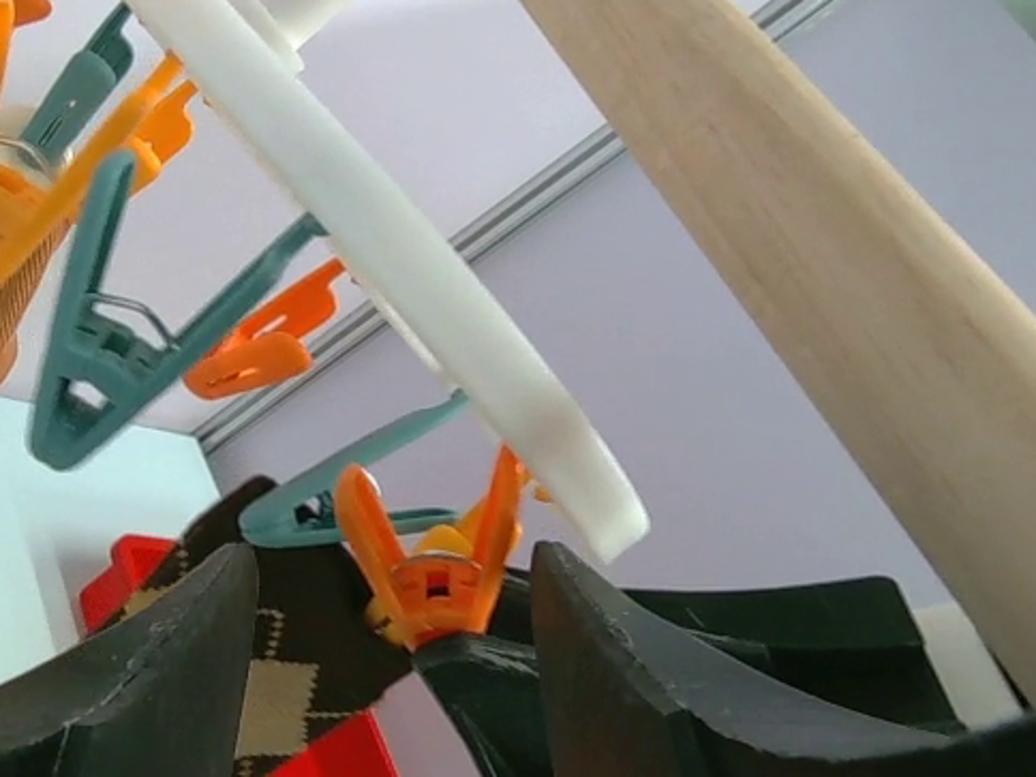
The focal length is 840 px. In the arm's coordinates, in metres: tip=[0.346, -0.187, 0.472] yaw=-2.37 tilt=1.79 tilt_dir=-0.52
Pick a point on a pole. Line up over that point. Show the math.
Pole: at (778, 221)
Going straight down, the gripper lands at: (395, 554)
Offset right in the picture: about -0.013 m, after correcting for the viewing angle (in raw pixels, the point is right of the landing spot)
Offset up in the picture: about -0.002 m
Picture right, in the arm's axes = (cos(yaw), sin(yaw)) = (cos(-2.37), sin(-2.37)) = (-0.717, -0.697)
Picture up, in the arm's axes = (-sin(yaw), cos(yaw)) = (0.697, -0.717)
Move = offset right * picture right + offset up * picture up = -0.013 * (-0.717, -0.697) + (-0.002) * (0.697, -0.717) = (0.008, 0.010) m
Goal = tip + move = (0.346, -0.187) + (0.008, 0.010) = (0.354, -0.177) m
Distance to move = sqrt(0.008^2 + 0.010^2) = 0.013 m
Lined up before moving (within 0.02 m)? 0.013 < 0.02, so yes
